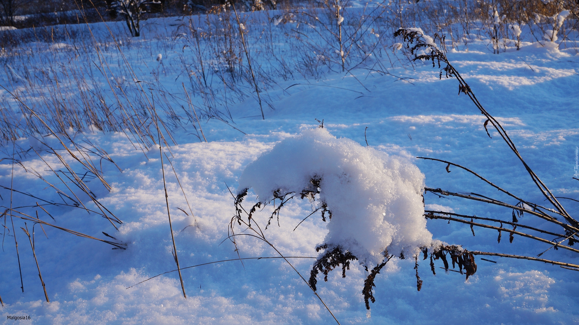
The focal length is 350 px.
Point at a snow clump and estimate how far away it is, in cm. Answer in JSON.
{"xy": [349, 192], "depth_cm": 49.8}
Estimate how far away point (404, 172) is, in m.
0.55
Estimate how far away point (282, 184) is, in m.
0.51
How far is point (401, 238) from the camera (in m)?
0.51
